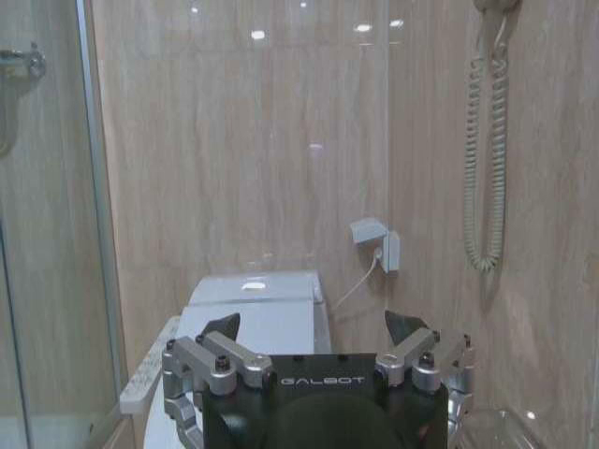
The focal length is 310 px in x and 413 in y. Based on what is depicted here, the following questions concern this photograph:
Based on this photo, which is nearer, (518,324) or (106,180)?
(518,324)

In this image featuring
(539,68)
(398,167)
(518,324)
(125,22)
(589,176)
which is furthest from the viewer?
(125,22)

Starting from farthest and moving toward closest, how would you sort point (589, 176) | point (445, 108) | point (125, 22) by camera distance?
point (125, 22)
point (445, 108)
point (589, 176)

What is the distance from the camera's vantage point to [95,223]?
1.116 meters

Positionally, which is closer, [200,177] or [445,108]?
[445,108]

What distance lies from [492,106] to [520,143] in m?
0.071

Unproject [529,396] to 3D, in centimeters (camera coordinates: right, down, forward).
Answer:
(32.1, 17.8, 41.9)

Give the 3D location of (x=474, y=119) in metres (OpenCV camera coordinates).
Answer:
(0.281, -0.133, 0.487)

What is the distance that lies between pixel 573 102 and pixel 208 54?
1.064 meters

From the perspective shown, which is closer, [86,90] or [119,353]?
[86,90]

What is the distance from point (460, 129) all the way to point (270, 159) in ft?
2.222

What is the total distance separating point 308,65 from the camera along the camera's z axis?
3.574 ft

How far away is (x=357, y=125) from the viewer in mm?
1103

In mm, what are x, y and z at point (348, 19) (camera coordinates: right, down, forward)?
(172, -568, 1090)

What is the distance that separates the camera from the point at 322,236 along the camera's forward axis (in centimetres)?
114.9

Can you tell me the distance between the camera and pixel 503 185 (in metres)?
0.469

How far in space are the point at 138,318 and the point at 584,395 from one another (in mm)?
1293

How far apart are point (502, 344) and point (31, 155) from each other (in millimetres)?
1256

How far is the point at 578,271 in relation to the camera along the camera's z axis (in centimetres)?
34.1

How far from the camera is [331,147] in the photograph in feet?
3.645

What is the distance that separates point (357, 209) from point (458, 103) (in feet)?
1.818

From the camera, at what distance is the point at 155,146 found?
112.3 centimetres

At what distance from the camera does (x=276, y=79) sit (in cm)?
109.2
